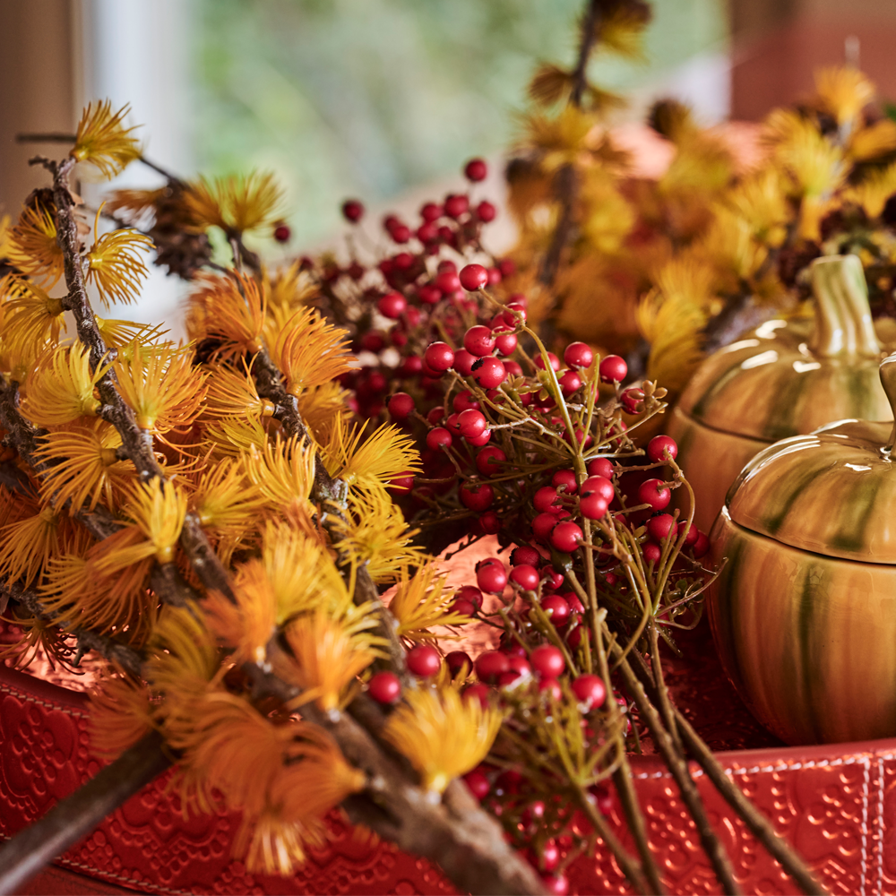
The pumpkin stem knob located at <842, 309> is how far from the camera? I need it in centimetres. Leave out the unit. 43.0
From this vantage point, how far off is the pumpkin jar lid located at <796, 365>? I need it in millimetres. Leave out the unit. 431
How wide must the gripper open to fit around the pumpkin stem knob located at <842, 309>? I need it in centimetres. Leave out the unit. 1.6
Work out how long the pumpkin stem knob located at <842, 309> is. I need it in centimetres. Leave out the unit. 3.0
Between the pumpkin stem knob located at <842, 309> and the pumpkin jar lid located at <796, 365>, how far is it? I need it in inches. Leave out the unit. 0.8
